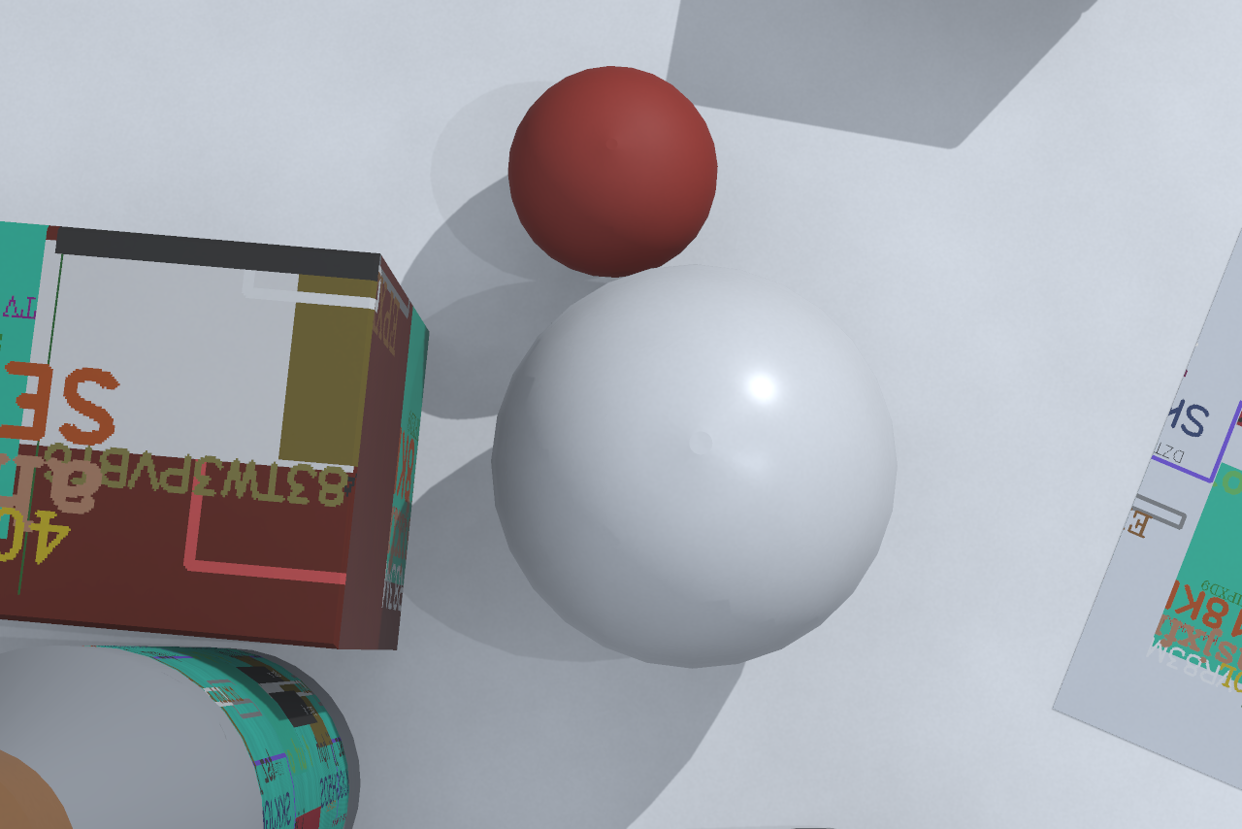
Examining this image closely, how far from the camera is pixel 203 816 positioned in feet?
0.788

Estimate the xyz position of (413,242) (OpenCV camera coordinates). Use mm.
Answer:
(-42, -35, 370)

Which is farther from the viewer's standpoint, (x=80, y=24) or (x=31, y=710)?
(x=80, y=24)

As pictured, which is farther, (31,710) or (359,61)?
(359,61)

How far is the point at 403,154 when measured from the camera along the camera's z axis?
37.3 centimetres

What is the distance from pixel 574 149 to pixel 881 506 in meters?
0.085

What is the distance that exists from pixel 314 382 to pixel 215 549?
3.0 cm

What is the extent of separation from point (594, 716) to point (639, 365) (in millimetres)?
90

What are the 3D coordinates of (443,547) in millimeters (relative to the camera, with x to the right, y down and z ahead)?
(-35, 26, 362)

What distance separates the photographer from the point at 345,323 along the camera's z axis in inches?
11.53

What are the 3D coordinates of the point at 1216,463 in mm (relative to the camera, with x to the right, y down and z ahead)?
(117, 10, 364)

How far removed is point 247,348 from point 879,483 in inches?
4.19

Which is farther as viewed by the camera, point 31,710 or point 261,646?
point 261,646

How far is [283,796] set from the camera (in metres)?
0.279

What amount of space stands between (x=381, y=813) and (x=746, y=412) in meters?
0.119

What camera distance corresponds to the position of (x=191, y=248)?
29.5 centimetres

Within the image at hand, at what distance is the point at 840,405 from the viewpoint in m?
0.303

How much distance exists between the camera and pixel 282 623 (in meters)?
0.287

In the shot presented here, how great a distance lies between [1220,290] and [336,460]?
18.4 centimetres

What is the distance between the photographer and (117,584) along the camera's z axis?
28.8 centimetres

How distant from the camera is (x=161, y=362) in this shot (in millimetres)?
292
